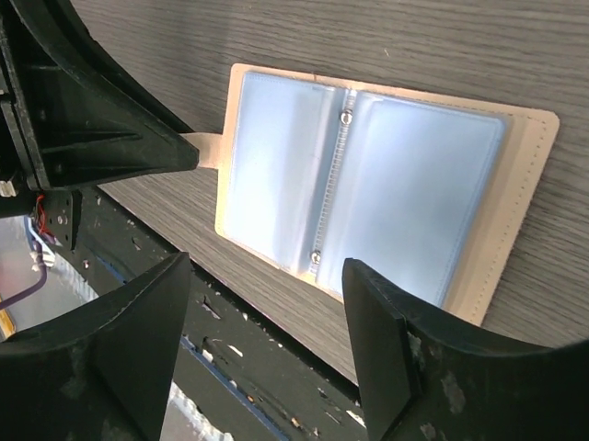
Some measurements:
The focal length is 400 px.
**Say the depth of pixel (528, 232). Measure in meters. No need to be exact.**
Approx. 0.15 m

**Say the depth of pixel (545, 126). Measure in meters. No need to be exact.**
Approx. 0.14 m

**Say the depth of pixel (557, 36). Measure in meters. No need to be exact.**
Approx. 0.14 m

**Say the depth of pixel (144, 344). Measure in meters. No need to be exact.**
Approx. 0.10 m

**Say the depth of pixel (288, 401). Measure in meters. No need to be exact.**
Approx. 0.24 m

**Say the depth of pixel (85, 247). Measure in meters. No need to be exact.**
Approx. 0.38 m

